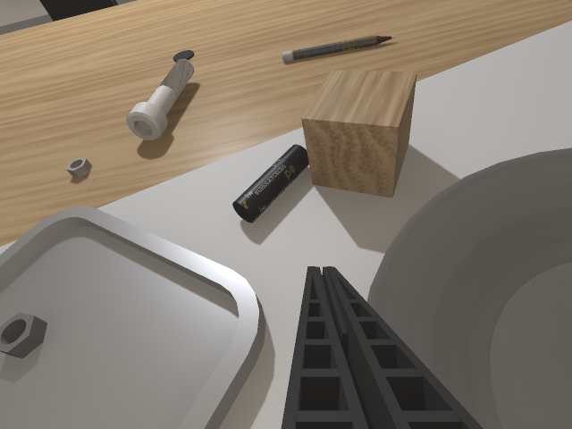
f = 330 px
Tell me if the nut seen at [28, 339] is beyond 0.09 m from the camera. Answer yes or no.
Yes
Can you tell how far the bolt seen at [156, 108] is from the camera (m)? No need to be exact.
That's 0.24 m.
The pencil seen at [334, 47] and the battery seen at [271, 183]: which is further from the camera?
The pencil sits farther back.
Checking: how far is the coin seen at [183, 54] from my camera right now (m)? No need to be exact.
0.33 m.
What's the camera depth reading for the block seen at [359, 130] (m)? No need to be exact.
I'd say 0.14 m.
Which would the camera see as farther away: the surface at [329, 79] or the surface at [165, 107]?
The surface at [165, 107], by depth.
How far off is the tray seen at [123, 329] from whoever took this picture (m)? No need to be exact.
Its depth is about 0.14 m.
